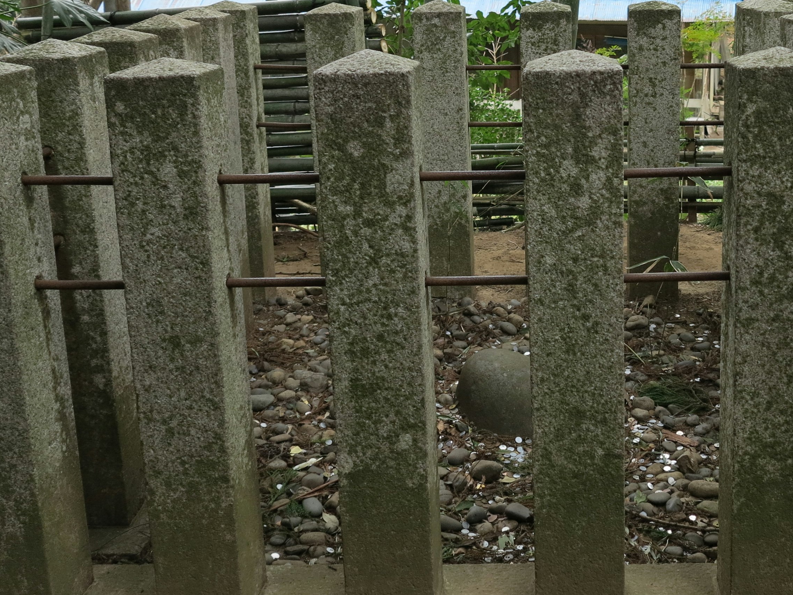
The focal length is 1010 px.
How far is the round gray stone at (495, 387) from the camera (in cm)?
365.4
